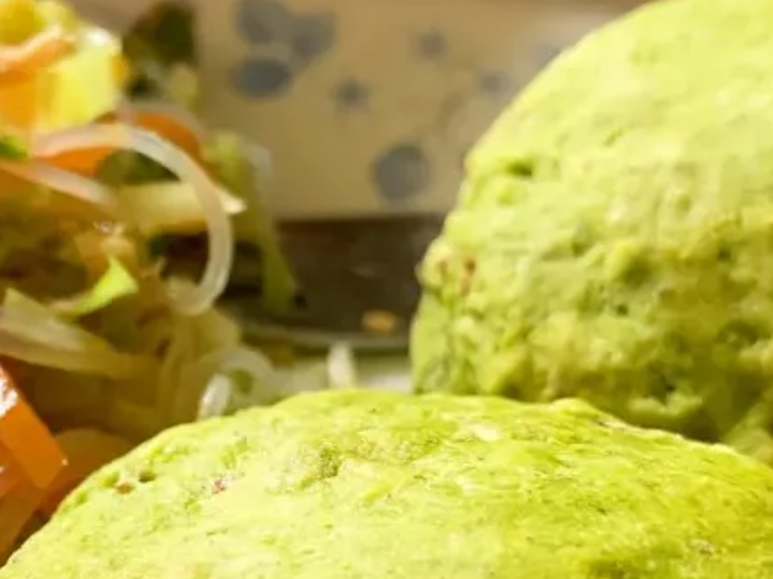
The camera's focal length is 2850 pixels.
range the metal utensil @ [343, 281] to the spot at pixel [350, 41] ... 41 mm
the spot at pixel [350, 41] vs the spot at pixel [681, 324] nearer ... The spot at pixel [681, 324]
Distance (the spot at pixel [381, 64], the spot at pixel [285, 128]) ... 14 mm
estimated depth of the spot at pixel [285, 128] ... 345 mm
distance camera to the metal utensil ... 321 mm
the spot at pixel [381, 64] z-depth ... 346 mm
